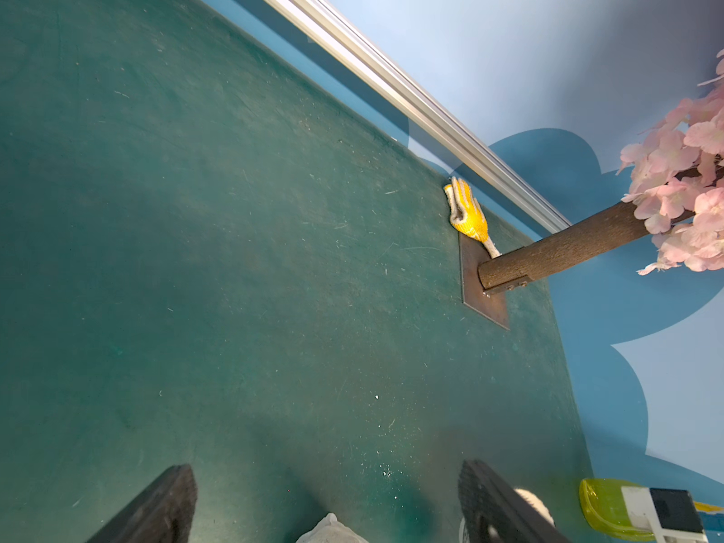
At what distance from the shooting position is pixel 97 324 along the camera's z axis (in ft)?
0.653

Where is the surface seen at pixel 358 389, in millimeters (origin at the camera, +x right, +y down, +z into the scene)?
(-6, 124, 332)

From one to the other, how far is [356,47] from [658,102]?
495 mm

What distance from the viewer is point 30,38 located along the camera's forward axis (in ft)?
0.758

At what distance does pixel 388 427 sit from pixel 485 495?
0.924 ft

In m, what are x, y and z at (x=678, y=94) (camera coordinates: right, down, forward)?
(0.479, -0.252, 0.549)

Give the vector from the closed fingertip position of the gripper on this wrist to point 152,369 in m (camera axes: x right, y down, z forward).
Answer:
(-0.150, 0.013, 0.121)

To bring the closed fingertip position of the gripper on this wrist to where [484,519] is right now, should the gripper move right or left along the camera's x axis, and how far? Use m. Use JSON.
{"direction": "right", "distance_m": 0.045}

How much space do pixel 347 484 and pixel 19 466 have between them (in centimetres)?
25.1

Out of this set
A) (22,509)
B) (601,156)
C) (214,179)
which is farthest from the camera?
(601,156)

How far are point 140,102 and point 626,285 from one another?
0.927 meters

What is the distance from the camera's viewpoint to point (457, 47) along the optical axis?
461mm

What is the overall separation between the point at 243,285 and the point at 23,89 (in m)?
0.217

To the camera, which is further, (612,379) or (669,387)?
(612,379)

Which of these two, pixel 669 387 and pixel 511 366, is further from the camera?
pixel 669 387

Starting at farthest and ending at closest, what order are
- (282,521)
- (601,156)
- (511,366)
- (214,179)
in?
(601,156) > (511,366) > (214,179) > (282,521)

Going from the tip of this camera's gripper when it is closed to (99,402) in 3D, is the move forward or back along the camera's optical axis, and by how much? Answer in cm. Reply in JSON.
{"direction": "forward", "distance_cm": 9.5}

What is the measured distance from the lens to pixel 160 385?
0.212 m

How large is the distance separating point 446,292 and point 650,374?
0.503m

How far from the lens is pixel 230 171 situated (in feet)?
1.027

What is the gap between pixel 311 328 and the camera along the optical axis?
317mm

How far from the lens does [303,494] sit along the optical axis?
25.7 centimetres

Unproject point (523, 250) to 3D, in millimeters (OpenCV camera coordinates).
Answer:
(260, -29, 536)

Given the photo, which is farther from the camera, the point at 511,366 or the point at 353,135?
the point at 511,366

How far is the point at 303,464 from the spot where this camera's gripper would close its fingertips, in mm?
211

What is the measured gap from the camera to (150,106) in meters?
0.279

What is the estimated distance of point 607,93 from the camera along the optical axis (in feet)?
1.774
